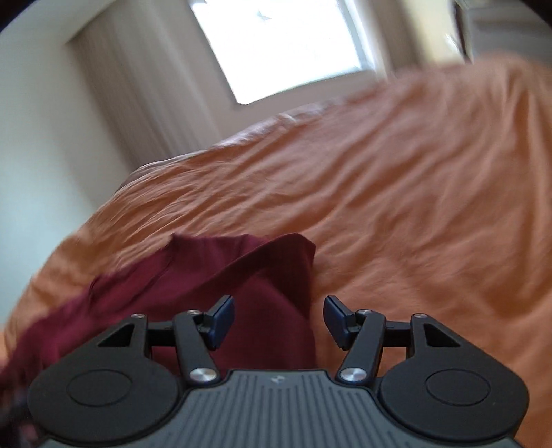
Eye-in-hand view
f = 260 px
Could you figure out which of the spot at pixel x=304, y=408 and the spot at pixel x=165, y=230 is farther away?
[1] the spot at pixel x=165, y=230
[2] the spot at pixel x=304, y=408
1
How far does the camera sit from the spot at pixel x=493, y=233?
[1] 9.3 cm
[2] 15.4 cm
2
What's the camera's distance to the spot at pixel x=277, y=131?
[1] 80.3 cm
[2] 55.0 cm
2
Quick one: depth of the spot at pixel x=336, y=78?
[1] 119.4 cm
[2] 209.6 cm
2
